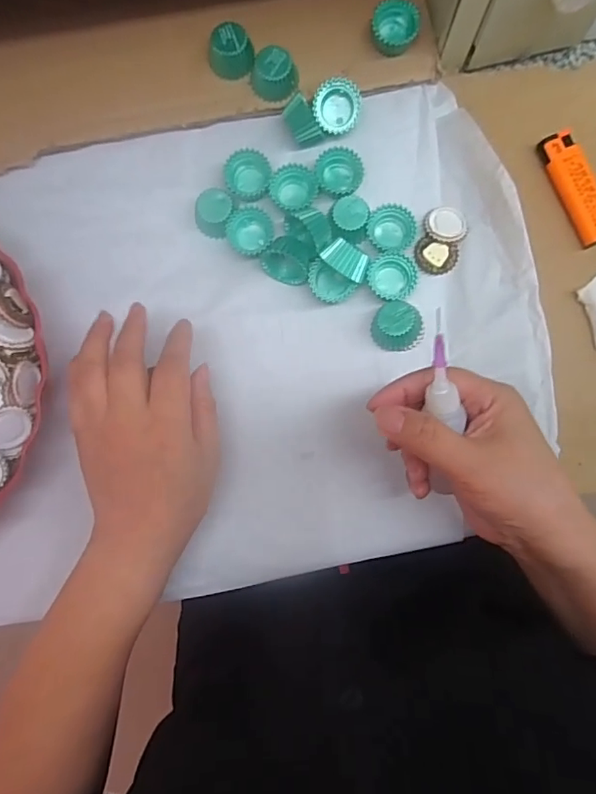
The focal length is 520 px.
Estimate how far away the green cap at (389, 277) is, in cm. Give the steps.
Edge pixels: (366, 277), (418, 277)
Actual size ≈ 3.5 cm
Apparent size = 418 - 366 = 52 px
Depth = focal length * actual size / apparent size = 520 * 3.5 / 52 = 35.0 cm
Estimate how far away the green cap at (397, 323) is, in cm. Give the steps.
Edge pixels: (370, 326), (423, 326)
Actual size ≈ 3.5 cm
Apparent size = 423 - 370 = 53 px
Depth = focal length * actual size / apparent size = 520 * 3.5 / 53 = 34.3 cm
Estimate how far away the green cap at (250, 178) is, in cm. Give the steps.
Edge pixels: (247, 149), (247, 202)
Actual size ≈ 3.6 cm
Apparent size = 202 - 149 = 53 px
Depth = focal length * actual size / apparent size = 520 * 3.6 / 53 = 35.3 cm
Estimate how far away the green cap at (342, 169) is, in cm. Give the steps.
Edge pixels: (339, 147), (339, 198)
Actual size ≈ 3.5 cm
Apparent size = 198 - 147 = 51 px
Depth = focal length * actual size / apparent size = 520 * 3.5 / 51 = 35.7 cm
